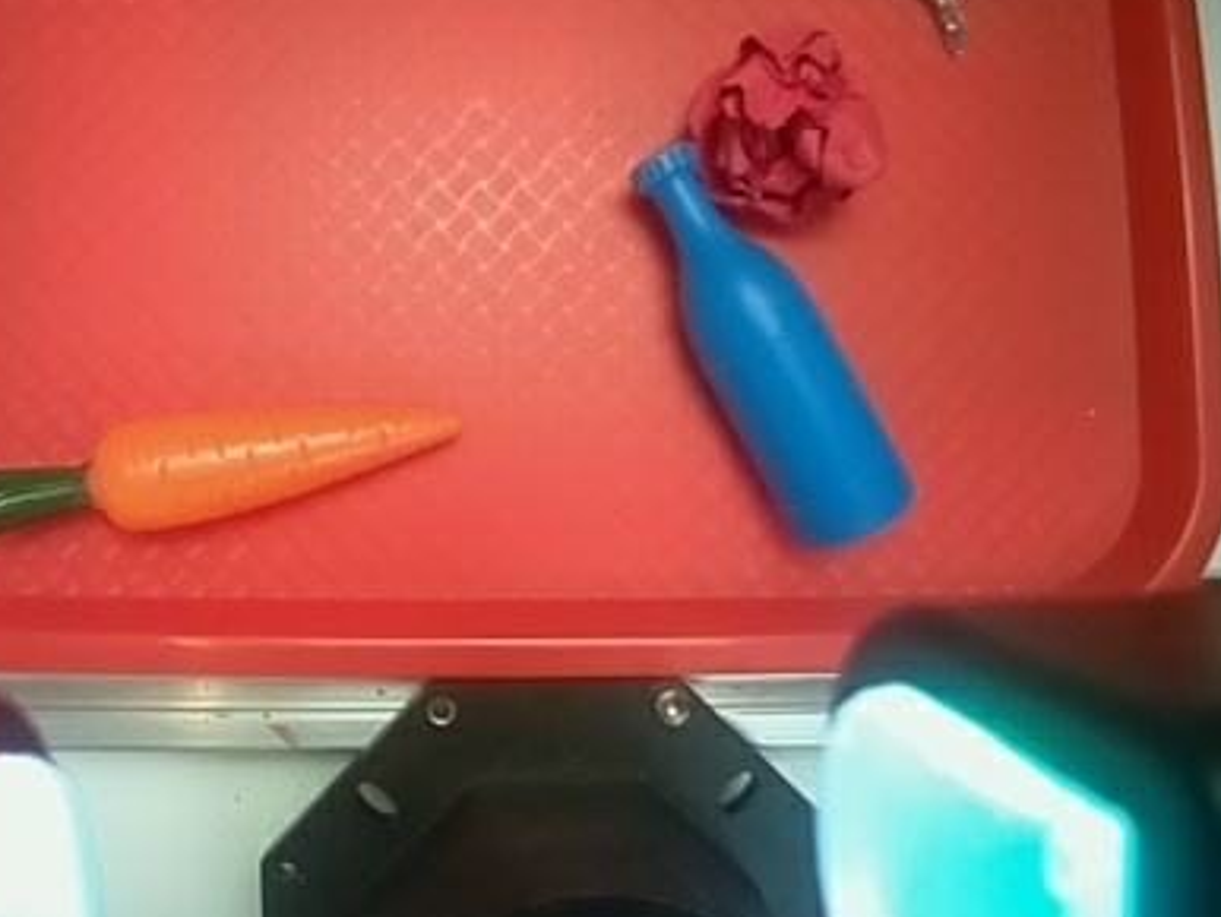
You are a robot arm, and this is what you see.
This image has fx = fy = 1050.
Check whether the width of the blue bottle is under 2 cm.
no
What size is the blue bottle along its longest edge? Report lengths in cm. Just the number.
11.3
